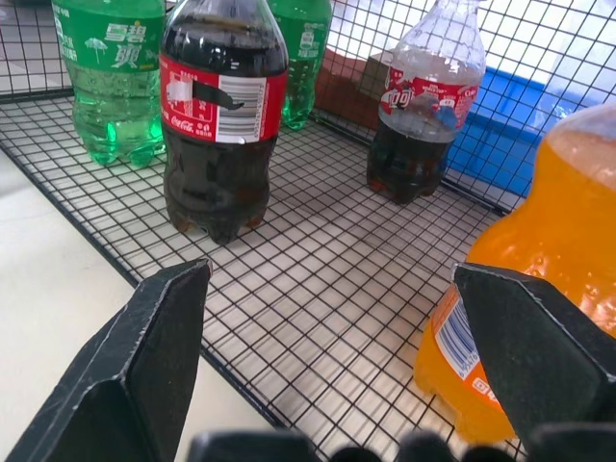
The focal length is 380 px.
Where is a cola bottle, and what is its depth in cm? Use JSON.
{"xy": [223, 53], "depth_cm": 17.4}
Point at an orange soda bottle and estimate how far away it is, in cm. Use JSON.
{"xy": [556, 240], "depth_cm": 12.4}
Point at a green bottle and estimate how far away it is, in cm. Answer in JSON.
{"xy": [302, 19], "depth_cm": 31.4}
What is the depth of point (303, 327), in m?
0.207
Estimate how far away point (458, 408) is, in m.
0.169
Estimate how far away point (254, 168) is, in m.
0.216
